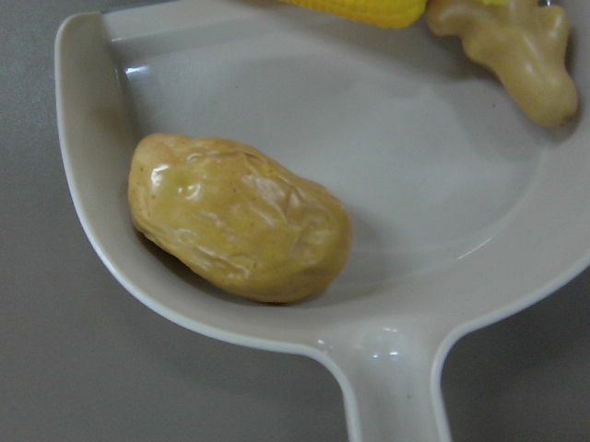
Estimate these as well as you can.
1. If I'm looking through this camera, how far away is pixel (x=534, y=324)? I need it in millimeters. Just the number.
192
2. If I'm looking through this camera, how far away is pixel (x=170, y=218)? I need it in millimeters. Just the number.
155
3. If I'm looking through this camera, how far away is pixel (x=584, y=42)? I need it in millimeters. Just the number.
185
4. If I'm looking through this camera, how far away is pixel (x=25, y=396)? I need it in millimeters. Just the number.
209
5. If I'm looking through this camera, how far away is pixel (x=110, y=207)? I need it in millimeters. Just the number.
170
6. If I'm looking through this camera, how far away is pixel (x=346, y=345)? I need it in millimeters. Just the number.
150
